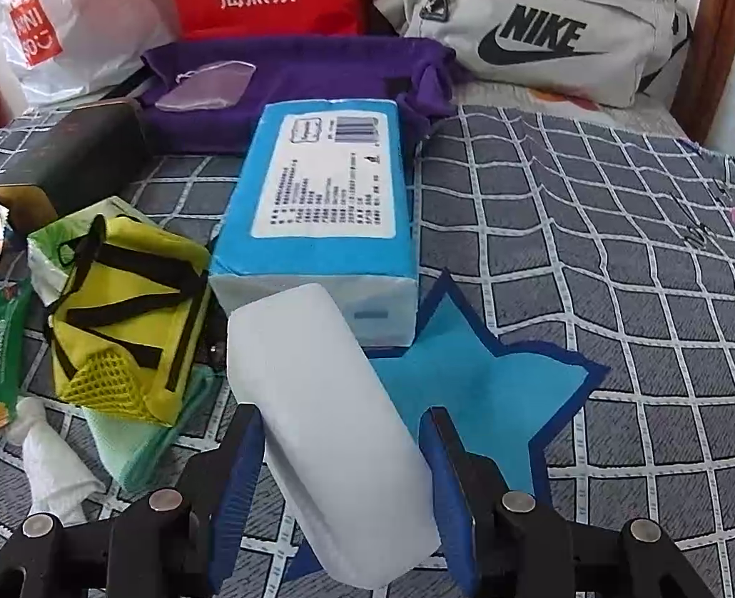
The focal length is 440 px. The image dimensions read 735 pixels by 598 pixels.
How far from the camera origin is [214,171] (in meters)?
0.315

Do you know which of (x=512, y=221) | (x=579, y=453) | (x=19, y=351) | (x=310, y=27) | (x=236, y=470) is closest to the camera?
(x=236, y=470)

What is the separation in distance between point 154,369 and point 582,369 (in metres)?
0.203

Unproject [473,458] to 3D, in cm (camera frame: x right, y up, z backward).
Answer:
(2.4, -3.5, -9.2)

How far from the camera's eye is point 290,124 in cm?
24.8

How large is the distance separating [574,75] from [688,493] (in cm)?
42.0

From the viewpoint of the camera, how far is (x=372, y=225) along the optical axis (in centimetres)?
19.1

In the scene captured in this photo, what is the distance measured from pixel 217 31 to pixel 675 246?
1.733 feet

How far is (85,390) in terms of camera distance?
0.506ft

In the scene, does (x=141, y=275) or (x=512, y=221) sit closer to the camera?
(x=141, y=275)

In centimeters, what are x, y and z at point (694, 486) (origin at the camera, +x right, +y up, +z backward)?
(16.5, -9.2, -15.9)

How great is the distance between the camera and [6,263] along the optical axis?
10.25 inches

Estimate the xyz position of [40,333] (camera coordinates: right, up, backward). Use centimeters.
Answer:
(-20.3, -2.1, -21.8)

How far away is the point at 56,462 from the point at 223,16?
1.622 ft

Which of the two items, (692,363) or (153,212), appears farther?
(153,212)

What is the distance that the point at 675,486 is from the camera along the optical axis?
16.1 centimetres

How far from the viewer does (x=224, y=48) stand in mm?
443

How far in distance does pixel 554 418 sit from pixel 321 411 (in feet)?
0.412

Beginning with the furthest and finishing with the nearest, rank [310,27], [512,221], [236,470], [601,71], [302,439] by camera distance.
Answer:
[310,27] > [601,71] > [512,221] > [302,439] > [236,470]

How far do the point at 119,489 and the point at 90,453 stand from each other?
0.027m

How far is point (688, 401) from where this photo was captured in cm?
19.0

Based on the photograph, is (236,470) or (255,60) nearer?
(236,470)

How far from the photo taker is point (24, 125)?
41.4cm
